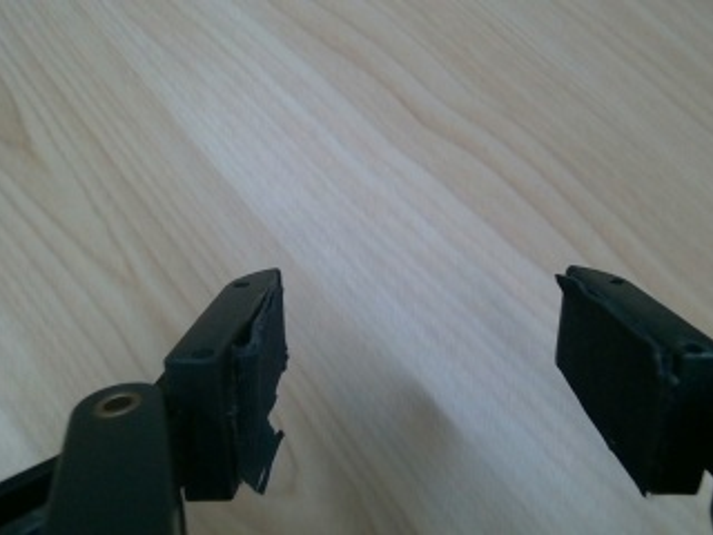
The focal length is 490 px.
(1) From the camera, how far is pixel (359, 513)? I need it in centimetres.
Solution: 11.8 centimeters.
(2) From the camera, how far is pixel (375, 43)? I need it in centimetres.
Solution: 18.4 centimeters.
(3) From the camera, how far is pixel (382, 224)? I need it in centimetres.
Solution: 15.2 centimeters.
(4) From the camera, how far is pixel (317, 183)? I need it in centimetres.
Solution: 15.3 centimeters.
